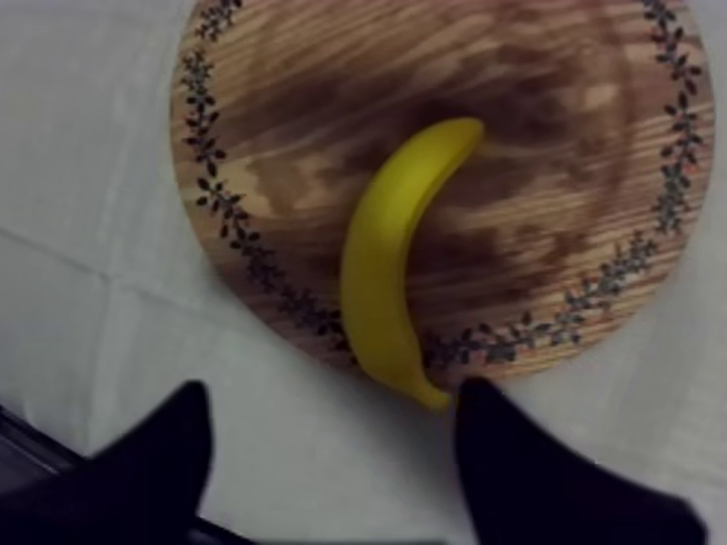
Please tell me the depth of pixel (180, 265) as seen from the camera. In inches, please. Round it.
It's about 13 inches away.
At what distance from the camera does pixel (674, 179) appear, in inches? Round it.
10 inches, roughly.
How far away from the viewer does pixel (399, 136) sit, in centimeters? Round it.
29 centimeters from the camera.
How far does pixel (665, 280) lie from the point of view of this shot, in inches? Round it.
Roughly 11 inches.
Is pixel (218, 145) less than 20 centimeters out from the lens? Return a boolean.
false
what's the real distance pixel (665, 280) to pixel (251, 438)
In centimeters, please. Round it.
Straight line: 26 centimeters.
